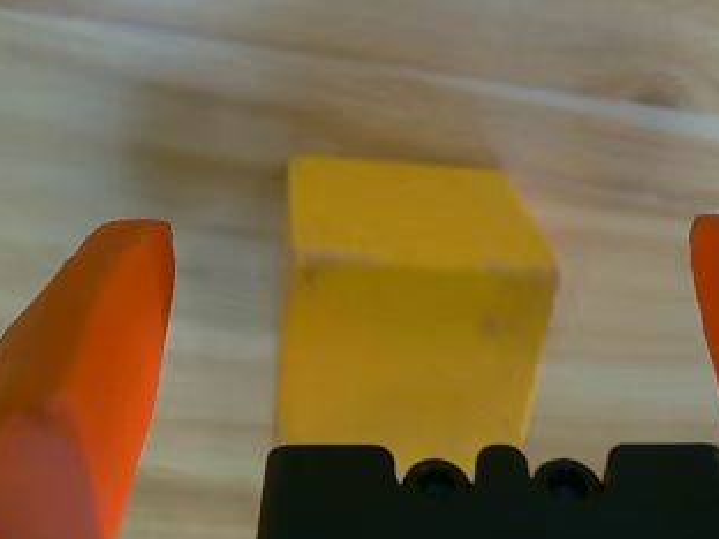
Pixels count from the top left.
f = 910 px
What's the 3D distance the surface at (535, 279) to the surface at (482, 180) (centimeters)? 3.8 cm
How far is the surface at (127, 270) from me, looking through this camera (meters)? 0.124 m
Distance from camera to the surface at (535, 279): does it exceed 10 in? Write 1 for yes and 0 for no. 0
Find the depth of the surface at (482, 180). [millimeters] 160 mm
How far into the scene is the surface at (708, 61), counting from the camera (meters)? 0.160 m
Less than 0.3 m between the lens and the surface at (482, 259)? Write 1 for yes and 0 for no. 1
